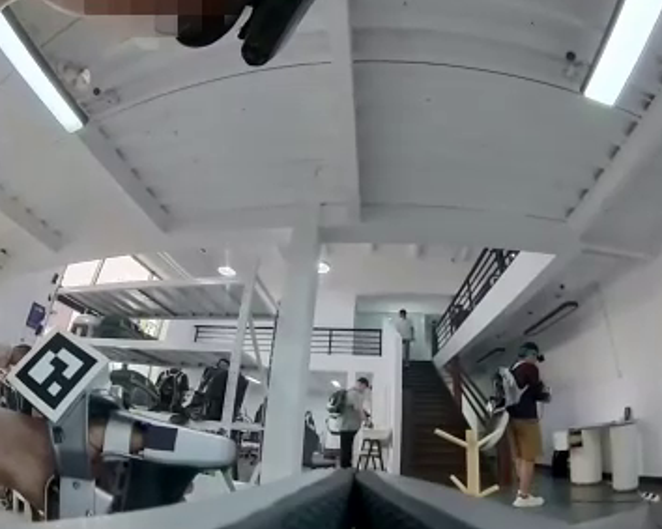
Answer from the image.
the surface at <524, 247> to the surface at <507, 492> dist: 2.8 meters.
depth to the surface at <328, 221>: 2.7 meters.
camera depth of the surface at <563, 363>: 3.5 meters.
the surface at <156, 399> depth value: 1.8 meters.
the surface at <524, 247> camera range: 2.4 meters.
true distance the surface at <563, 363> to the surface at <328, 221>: 4.3 meters.
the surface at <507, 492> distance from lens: 2.2 meters.
